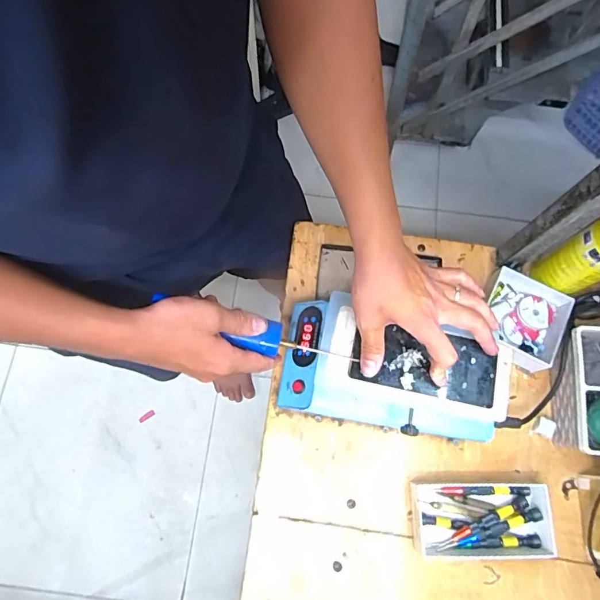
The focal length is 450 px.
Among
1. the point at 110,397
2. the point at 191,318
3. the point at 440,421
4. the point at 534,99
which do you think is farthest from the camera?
the point at 110,397

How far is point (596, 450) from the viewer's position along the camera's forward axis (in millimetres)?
503

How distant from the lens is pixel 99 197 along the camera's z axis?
0.968 feet

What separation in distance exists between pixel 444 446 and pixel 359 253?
1.003 feet

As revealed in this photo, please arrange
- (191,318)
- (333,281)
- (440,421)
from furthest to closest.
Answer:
(333,281), (440,421), (191,318)

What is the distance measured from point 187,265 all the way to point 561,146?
4.897ft

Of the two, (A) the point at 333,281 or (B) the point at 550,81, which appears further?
(B) the point at 550,81

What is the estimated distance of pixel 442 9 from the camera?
894 mm

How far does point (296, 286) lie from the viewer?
0.635 metres

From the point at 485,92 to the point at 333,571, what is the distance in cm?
110.8

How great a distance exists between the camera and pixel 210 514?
3.778 feet

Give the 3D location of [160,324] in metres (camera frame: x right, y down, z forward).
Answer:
(-0.118, 0.021, 0.383)

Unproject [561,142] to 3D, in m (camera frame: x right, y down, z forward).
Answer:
(0.879, -0.528, 1.520)

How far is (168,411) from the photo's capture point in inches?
48.68

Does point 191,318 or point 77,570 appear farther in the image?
point 77,570

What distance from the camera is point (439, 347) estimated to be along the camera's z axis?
0.433m

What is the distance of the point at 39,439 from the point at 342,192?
46.71 inches

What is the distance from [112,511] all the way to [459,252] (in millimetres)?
1062

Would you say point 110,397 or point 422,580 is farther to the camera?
point 110,397

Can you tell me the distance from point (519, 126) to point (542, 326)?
1.217 meters

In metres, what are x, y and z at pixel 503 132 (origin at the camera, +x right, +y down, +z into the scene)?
(0.701, -0.578, 1.561)

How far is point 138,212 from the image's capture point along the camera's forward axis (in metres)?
0.324

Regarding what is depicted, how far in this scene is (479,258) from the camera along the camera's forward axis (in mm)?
651
